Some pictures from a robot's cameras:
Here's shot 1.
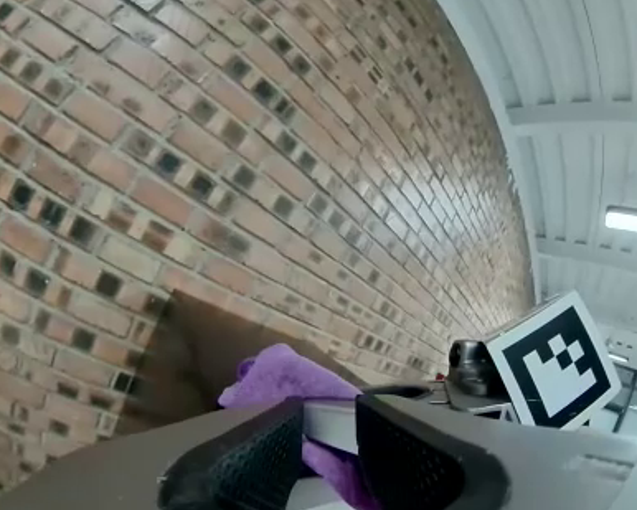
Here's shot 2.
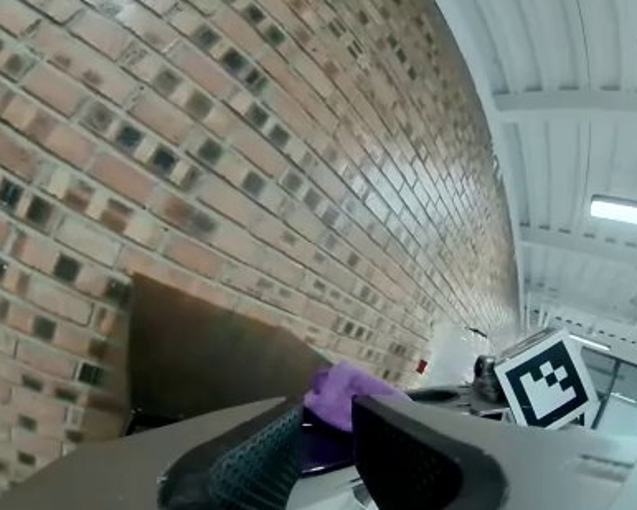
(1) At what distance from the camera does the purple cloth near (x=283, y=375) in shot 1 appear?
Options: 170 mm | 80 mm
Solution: 170 mm
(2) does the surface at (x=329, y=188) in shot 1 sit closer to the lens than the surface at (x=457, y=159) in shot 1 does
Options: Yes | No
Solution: Yes
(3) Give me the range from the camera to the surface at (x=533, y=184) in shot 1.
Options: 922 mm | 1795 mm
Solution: 1795 mm
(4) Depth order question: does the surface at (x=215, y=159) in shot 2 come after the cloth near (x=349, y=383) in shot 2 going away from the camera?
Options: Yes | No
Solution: Yes
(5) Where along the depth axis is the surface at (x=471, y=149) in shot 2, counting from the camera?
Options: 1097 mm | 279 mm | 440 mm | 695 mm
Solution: 1097 mm
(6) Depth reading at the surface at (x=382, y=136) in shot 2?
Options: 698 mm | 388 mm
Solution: 698 mm
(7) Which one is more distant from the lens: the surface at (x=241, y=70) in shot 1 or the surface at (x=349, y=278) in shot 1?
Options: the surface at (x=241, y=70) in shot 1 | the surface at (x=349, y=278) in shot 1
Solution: the surface at (x=349, y=278) in shot 1
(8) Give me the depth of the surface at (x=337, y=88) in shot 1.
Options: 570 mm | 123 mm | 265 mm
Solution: 570 mm
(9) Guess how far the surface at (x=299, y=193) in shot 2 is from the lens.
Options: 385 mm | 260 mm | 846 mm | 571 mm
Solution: 571 mm
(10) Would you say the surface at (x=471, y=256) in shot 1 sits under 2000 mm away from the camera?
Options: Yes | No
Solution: Yes
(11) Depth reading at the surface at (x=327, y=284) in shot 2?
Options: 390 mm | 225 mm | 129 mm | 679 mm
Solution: 679 mm
